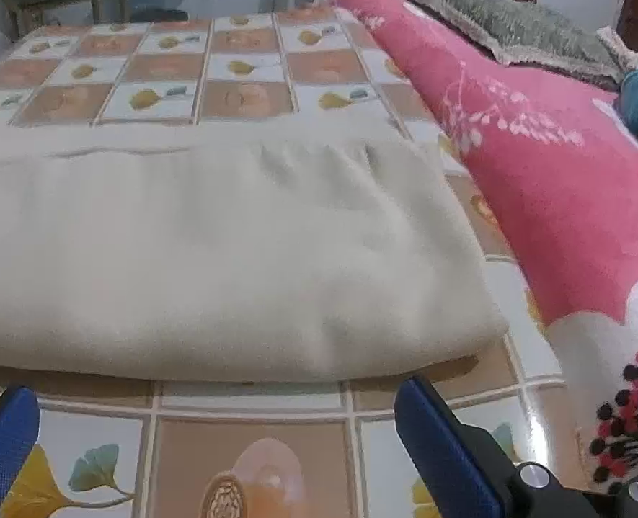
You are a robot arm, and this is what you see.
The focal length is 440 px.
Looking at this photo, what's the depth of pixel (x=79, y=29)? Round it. 57 centimetres.
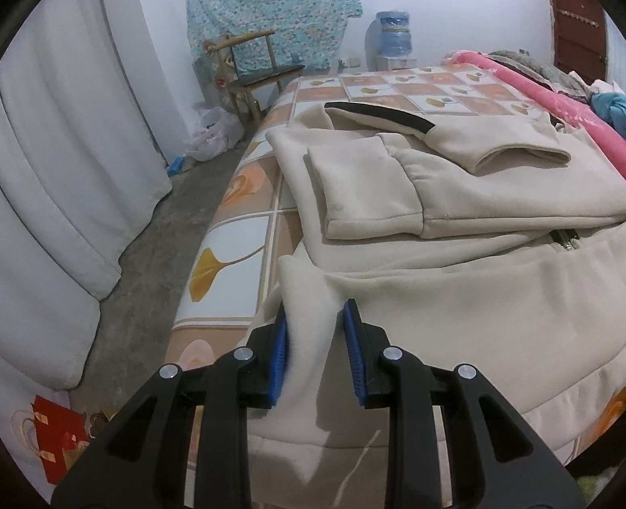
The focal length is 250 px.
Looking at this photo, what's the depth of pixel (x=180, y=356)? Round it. 14 centimetres.
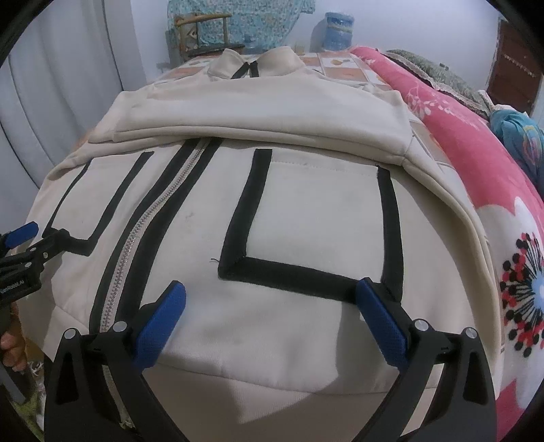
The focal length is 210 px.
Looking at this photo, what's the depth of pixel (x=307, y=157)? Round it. 17 centimetres.
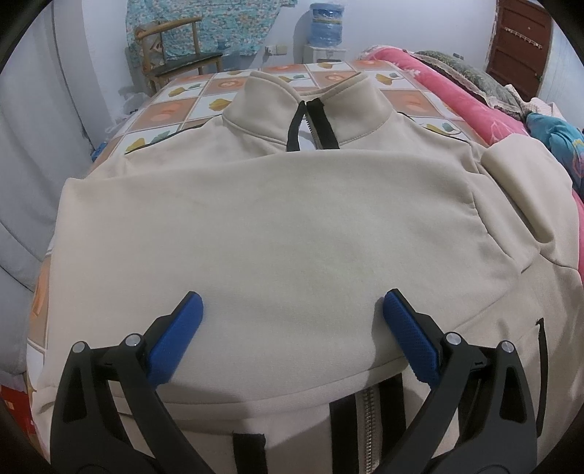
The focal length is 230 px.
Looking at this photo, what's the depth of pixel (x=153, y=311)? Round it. 11 centimetres.
